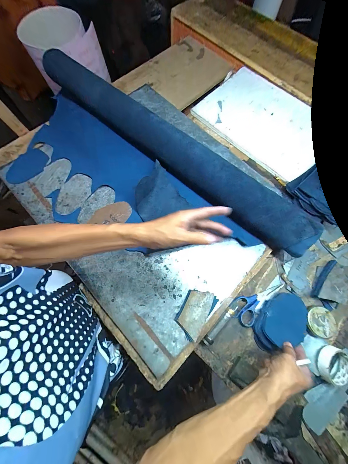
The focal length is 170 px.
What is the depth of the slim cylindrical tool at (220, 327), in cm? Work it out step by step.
Opposite edges: (237, 306), (206, 345)
Real size across the view ≈ 13.0 cm
Size in the image = √((237 - 206)² + (345 - 306)²) = 50 px
Distance from the camera = focal length · real size / size in the image = 170 · 13.0 / 50 = 44.2 cm
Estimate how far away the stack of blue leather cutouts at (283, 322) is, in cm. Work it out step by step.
Opposite edges: (279, 293), (279, 350)
Real size across the view ≈ 14.7 cm
Size in the image = 350 - 293 = 57 px
Distance from the camera = focal length · real size / size in the image = 170 · 14.7 / 57 = 43.8 cm
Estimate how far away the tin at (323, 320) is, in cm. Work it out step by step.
Opposite edges: (322, 306), (322, 338)
Real size across the view ≈ 8.4 cm
Size in the image = 338 - 306 = 32 px
Distance from the camera = focal length · real size / size in the image = 170 · 8.4 / 32 = 44.6 cm
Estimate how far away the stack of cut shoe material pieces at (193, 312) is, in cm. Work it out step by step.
Opposite edges: (213, 294), (187, 339)
Real size across the view ≈ 13.2 cm
Size in the image = √((213 - 187)² + (339 - 294)²) = 52 px
Distance from the camera = focal length · real size / size in the image = 170 · 13.2 / 52 = 43.2 cm
